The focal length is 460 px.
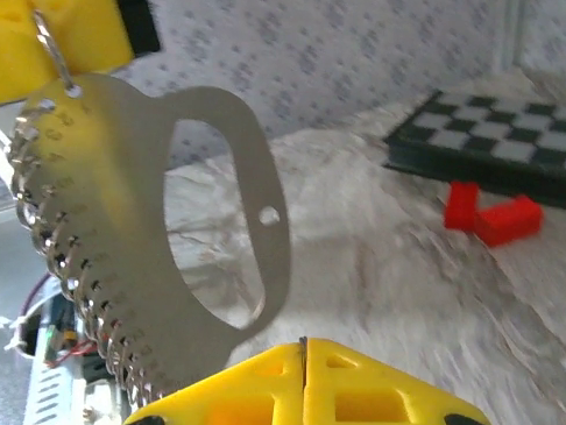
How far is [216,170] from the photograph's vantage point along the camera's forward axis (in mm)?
695

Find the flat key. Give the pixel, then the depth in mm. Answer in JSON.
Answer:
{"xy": [99, 170], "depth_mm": 151}

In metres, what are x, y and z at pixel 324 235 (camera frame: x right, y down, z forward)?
(0.048, 0.026, 0.521)

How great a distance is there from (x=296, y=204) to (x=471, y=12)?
0.536 m

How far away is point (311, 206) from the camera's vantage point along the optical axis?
57.3 cm

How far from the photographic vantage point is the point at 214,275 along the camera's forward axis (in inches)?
19.68

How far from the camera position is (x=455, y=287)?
1.400 ft

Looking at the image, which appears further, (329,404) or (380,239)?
(380,239)

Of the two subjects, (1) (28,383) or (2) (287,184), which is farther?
(2) (287,184)

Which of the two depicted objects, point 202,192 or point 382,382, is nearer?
point 382,382

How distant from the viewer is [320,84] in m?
0.785

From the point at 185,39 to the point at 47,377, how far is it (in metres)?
0.486

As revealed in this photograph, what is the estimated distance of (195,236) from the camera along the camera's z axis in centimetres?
56.5

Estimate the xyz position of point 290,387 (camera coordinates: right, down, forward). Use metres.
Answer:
(0.001, 0.028, 0.074)

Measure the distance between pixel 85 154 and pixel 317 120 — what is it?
699mm

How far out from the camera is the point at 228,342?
0.228m

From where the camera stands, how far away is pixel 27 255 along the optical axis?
23.26 inches

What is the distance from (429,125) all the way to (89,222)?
1.767ft
